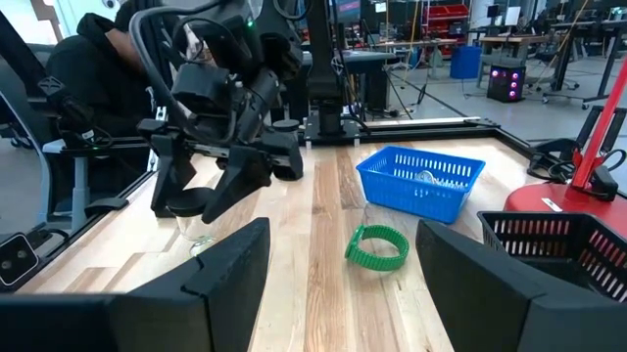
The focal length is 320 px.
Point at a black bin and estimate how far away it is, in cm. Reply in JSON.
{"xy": [562, 242], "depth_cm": 33.4}
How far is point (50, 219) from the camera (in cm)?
120.7
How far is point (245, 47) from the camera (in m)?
0.33
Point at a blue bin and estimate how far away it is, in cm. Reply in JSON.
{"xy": [432, 200], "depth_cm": 41.5}
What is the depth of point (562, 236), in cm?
33.3
